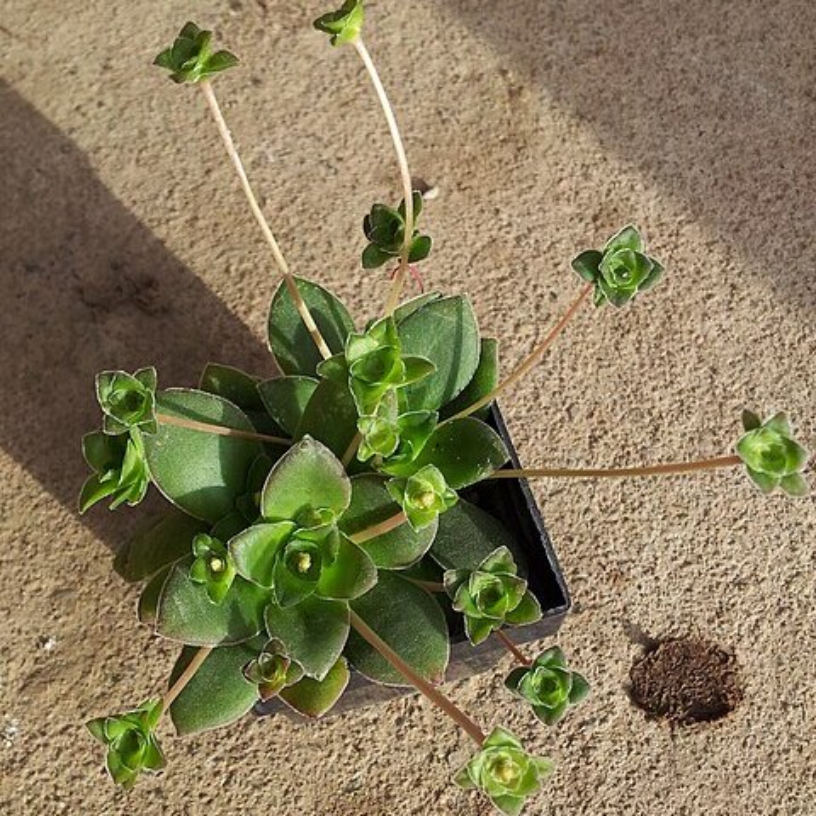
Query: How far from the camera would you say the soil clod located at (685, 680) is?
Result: Close to 21.5 in.
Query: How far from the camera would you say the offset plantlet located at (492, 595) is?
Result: Close to 16.6 in.
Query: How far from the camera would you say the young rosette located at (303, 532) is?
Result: Close to 17.2 in.
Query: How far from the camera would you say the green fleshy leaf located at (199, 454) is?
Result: Close to 18.2 in.
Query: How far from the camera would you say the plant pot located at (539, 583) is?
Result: Close to 19.1 in.
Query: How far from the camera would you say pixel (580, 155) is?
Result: Close to 24.2 in.
